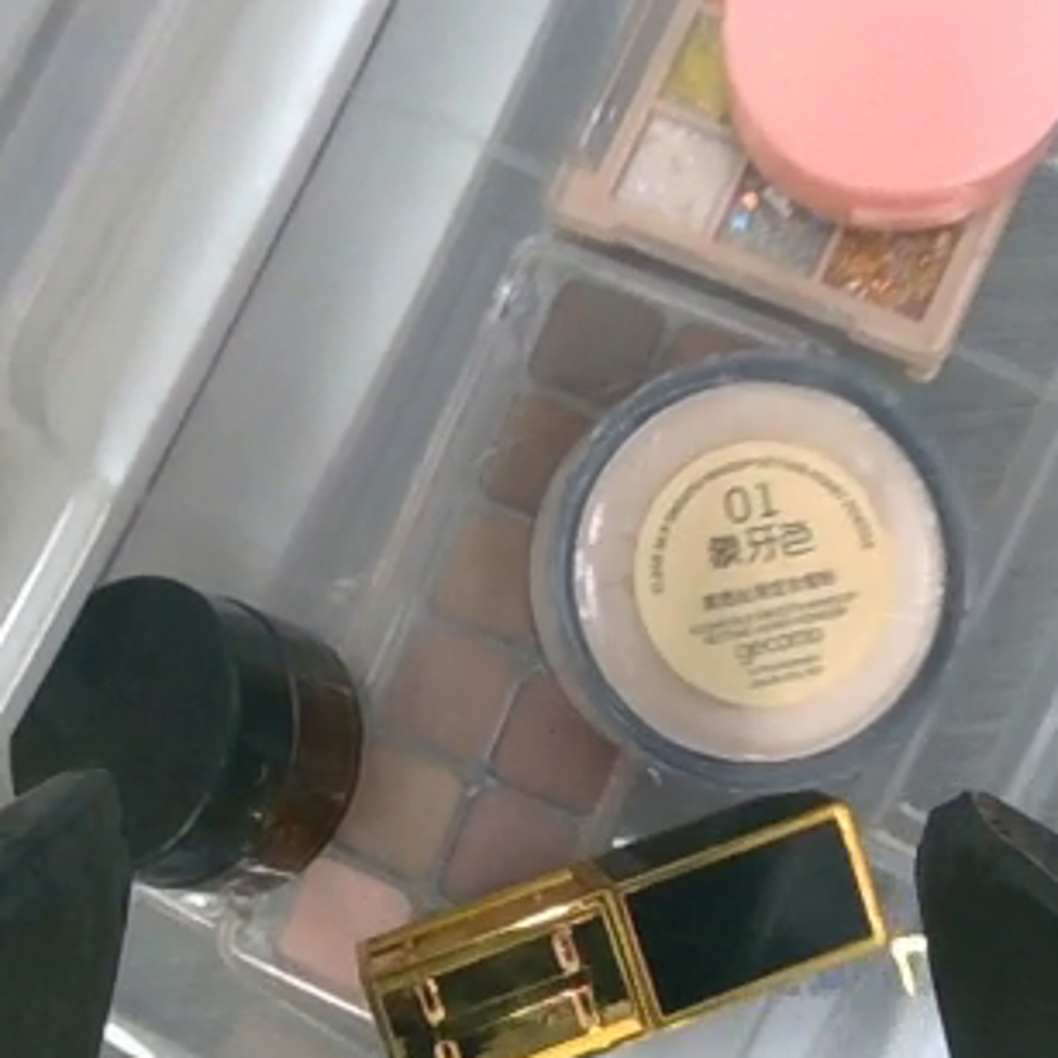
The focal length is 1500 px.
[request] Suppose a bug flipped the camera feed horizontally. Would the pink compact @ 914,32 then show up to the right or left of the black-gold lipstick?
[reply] left
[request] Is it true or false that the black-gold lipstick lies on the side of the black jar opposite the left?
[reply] true
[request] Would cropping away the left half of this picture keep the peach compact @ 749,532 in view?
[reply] yes
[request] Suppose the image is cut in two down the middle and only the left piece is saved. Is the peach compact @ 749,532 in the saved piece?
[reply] no
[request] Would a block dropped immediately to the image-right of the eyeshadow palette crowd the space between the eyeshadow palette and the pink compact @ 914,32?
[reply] yes
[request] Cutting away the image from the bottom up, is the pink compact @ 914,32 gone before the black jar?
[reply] no
